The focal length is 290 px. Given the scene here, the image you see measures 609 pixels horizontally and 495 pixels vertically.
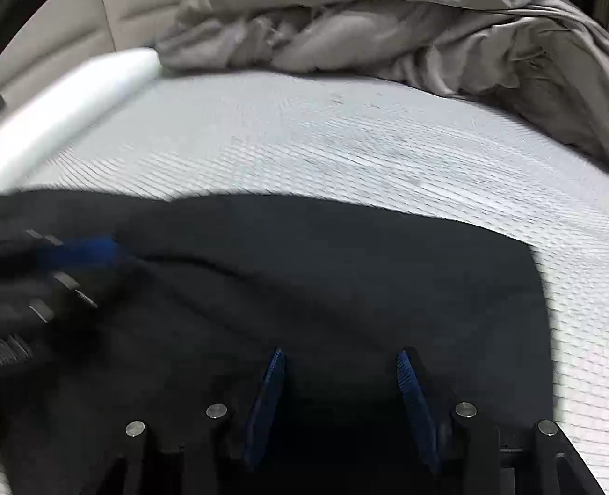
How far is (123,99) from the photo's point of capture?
19.64 inches

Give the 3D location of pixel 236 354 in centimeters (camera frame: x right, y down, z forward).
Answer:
(-3.1, 4.6, 11.8)

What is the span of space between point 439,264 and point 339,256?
0.185ft

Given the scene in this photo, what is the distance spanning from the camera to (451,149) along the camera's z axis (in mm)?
264

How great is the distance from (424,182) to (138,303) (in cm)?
22.6

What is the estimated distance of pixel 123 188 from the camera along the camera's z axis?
0.851 ft

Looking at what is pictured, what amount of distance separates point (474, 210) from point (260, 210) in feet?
0.528

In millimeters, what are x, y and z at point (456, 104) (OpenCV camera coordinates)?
(236, -242, 376)

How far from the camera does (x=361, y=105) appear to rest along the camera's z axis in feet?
1.142

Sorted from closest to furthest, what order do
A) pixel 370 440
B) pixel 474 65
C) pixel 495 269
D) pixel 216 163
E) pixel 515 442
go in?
pixel 515 442 → pixel 370 440 → pixel 495 269 → pixel 216 163 → pixel 474 65

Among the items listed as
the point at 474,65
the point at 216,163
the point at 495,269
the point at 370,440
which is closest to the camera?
the point at 370,440

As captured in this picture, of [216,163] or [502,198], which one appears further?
[216,163]

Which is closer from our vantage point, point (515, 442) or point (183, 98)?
point (515, 442)

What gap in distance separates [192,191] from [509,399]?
27.0 centimetres

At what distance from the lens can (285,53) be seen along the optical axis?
17.06 inches

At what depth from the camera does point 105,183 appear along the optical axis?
272 millimetres

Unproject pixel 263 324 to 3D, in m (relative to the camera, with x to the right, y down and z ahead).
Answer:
(-0.019, 0.035, 0.128)

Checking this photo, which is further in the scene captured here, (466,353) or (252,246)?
(252,246)

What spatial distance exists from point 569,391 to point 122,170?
443mm

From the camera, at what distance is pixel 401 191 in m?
0.215

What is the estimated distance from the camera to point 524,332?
11.1 cm

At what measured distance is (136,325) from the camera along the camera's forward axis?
0.418ft

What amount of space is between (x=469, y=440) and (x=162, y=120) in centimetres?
48.5
